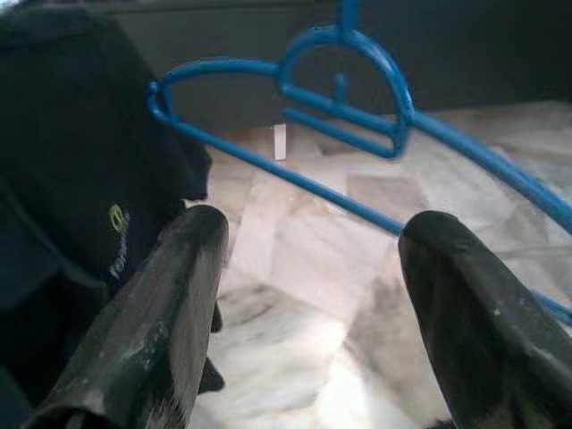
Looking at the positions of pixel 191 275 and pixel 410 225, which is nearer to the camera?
pixel 191 275

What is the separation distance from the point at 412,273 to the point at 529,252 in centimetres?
113.0

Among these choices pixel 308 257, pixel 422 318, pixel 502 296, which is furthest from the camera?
pixel 308 257

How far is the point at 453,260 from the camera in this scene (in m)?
0.07

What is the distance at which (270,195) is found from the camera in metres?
1.16

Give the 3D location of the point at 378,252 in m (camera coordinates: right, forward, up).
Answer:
(0.257, 1.010, -0.099)

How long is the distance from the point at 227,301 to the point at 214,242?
0.85 metres

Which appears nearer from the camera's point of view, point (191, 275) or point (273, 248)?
point (191, 275)

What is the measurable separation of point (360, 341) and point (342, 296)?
12.3cm

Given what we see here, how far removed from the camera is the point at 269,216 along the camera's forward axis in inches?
43.09

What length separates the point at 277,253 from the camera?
1006mm

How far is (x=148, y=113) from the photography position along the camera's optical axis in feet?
0.98

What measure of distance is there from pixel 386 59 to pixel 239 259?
85.9 centimetres

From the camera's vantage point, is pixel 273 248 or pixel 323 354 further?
pixel 273 248

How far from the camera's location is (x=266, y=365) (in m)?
0.81

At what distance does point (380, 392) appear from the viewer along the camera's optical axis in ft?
2.52

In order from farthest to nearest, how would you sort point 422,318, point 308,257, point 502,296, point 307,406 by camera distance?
point 308,257 → point 307,406 → point 422,318 → point 502,296

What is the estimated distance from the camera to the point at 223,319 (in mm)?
877

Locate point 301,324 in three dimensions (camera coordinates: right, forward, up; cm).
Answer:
(3.5, 86.9, -26.1)

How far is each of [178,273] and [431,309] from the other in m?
0.06

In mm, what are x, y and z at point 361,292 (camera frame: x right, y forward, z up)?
(192, 927, -195)

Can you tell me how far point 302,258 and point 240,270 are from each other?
172 millimetres

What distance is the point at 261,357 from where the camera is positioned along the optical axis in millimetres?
815
